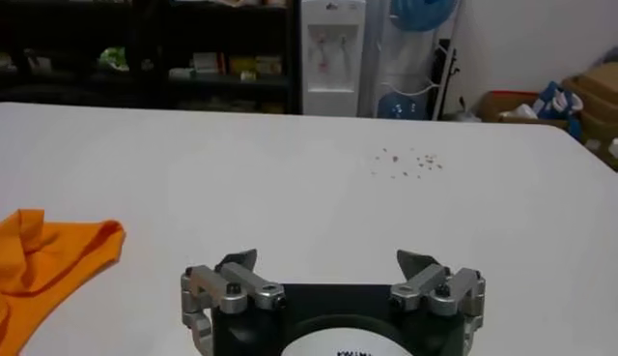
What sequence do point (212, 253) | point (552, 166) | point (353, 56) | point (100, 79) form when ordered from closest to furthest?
point (212, 253)
point (552, 166)
point (353, 56)
point (100, 79)

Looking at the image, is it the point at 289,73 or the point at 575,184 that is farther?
the point at 289,73

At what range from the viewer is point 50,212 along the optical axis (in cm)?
41.2

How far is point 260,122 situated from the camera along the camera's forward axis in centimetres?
62.1

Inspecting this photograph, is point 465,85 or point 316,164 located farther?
point 465,85

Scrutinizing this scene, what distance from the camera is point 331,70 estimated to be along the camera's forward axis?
161.7 cm

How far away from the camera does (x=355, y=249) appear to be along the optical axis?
0.362 m

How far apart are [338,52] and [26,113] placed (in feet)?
4.144

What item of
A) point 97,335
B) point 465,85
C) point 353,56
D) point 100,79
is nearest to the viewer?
point 97,335

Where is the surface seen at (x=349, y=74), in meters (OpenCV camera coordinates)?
(0.187, -0.535, 1.625)

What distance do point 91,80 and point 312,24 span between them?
1.265 metres

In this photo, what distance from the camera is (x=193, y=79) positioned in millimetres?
1785

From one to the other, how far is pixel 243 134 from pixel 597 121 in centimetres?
187.6

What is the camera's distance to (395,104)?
5.794ft

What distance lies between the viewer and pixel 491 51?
1848mm

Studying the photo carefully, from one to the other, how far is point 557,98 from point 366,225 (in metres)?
1.887

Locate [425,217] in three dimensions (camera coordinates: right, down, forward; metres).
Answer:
(0.145, 0.049, 0.405)

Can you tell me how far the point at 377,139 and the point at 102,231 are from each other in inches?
17.04

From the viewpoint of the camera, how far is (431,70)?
1.868 metres

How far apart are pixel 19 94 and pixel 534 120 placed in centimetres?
228.8

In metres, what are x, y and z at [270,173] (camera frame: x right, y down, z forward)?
(-0.063, -0.008, 0.481)

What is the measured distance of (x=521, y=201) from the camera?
0.428m
